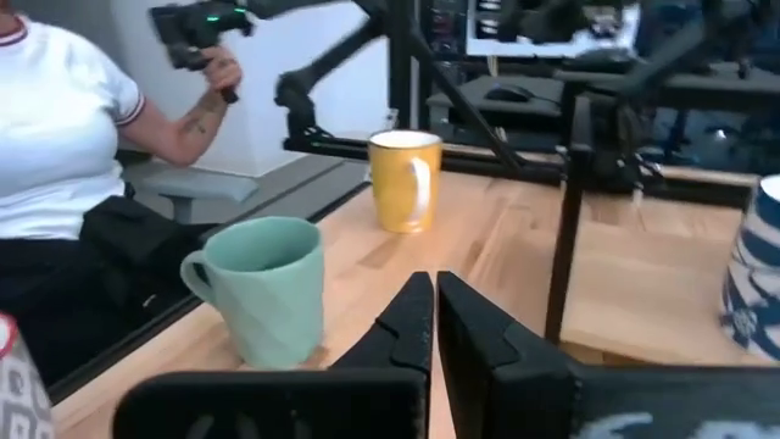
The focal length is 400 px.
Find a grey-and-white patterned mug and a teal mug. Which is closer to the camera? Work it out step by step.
Grey-and-white patterned mug: at (26, 406), depth ≈ 20.0 cm
Teal mug: at (261, 260), depth ≈ 33.4 cm
Comparison: 20.0 < 33.4
Answer: grey-and-white patterned mug
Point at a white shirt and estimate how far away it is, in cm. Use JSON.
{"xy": [71, 133], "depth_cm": 55.8}
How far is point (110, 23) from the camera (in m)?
2.75
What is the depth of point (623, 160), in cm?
63.4
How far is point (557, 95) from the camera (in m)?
1.05
